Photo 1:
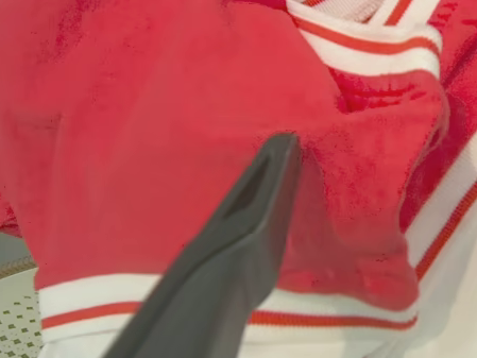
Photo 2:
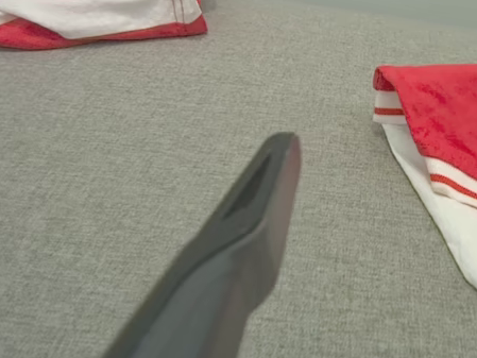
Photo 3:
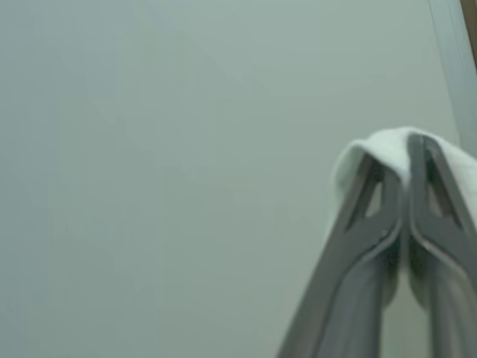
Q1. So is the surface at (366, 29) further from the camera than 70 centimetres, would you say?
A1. No.

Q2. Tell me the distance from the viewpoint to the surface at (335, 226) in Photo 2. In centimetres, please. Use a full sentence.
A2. The surface at (335, 226) in Photo 2 lies at roughly 22.1 centimetres from the camera.

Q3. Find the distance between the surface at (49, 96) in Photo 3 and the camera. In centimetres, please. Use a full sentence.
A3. From where the picture was taken, the surface at (49, 96) in Photo 3 is about 51.2 centimetres away.

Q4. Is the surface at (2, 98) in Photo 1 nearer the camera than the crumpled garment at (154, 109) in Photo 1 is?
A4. No.

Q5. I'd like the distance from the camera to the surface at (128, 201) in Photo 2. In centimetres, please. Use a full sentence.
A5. Along the camera's viewing axis, the surface at (128, 201) in Photo 2 is 24.1 centimetres out.

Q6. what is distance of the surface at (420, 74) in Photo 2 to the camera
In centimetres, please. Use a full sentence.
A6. The range from the camera to the surface at (420, 74) in Photo 2 is 23.4 centimetres.

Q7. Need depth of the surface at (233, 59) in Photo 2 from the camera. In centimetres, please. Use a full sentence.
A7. The surface at (233, 59) in Photo 2 sits 32.6 centimetres from the camera.

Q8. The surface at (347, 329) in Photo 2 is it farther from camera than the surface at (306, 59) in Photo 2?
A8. No.

